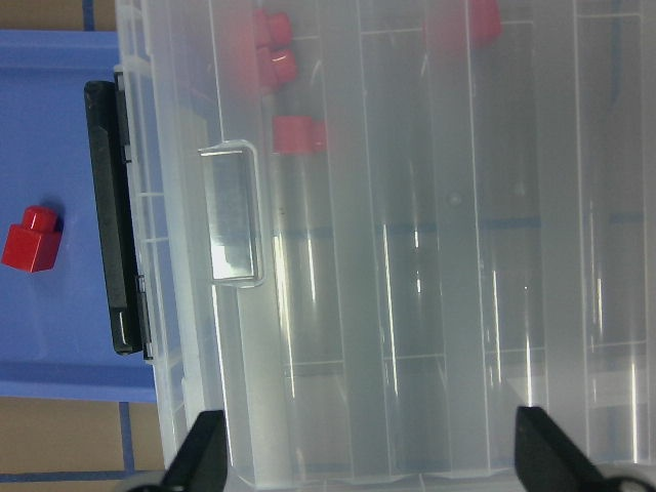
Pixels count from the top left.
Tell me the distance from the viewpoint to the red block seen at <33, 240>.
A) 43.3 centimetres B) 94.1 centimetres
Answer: A
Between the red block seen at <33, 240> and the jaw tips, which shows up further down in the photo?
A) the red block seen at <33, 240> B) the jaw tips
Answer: B
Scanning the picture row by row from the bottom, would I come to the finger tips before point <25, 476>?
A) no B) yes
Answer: A
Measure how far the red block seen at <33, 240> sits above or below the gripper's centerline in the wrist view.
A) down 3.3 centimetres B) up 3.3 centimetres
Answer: B
